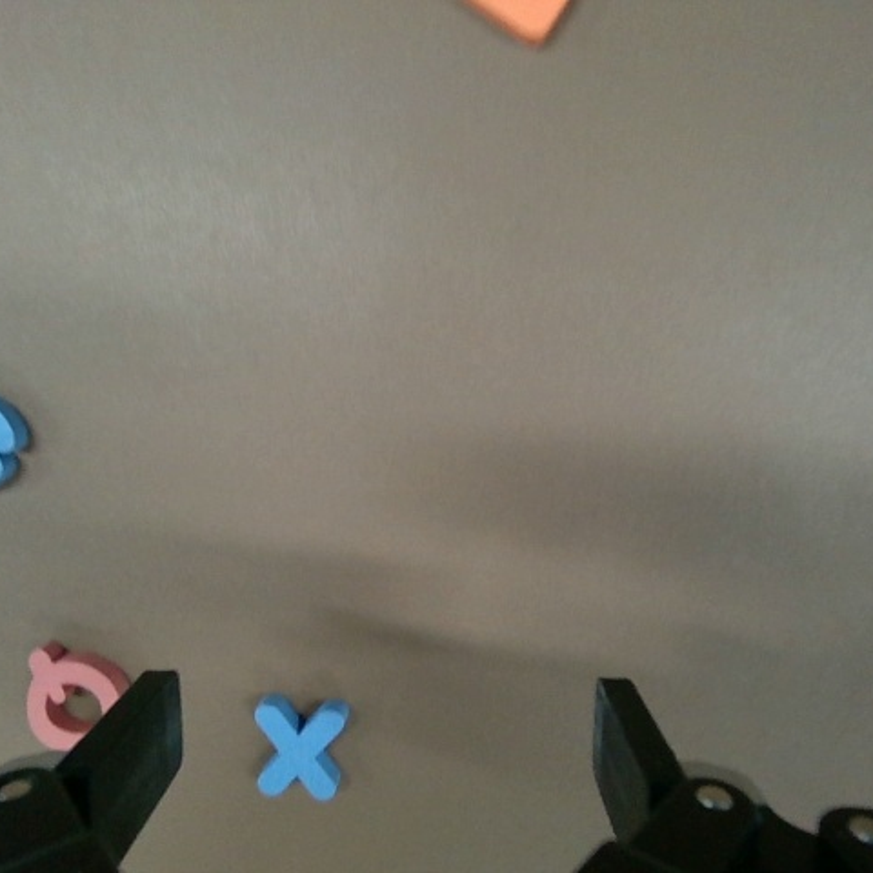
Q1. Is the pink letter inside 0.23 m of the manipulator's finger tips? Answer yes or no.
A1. yes

